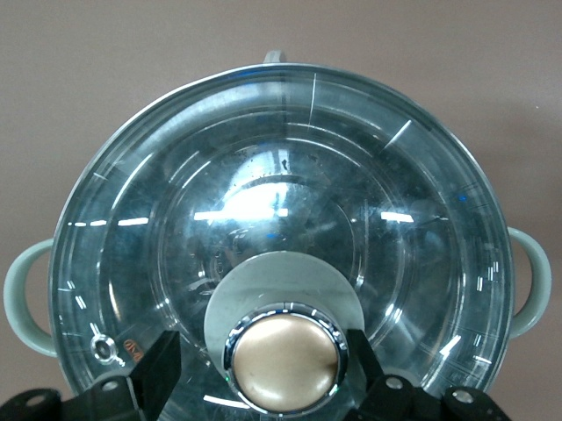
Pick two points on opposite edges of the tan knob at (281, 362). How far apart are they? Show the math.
True size ≈ 3.9 cm
Edge pixels: (231, 359), (338, 366)
Size in the image = √((338 − 231)² + (366 − 359)²) = 107 px
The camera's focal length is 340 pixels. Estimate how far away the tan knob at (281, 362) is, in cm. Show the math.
Distance = focal length × true size ÷ size in the image = 340 × 3.9 ÷ 107 = 12.4 cm
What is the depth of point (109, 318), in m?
0.18
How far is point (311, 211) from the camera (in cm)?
19.4
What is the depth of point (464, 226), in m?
0.18
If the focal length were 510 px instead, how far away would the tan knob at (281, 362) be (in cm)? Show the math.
Distance = focal length × true size ÷ size in the image = 510 × 3.9 ÷ 107 = 18.6 cm
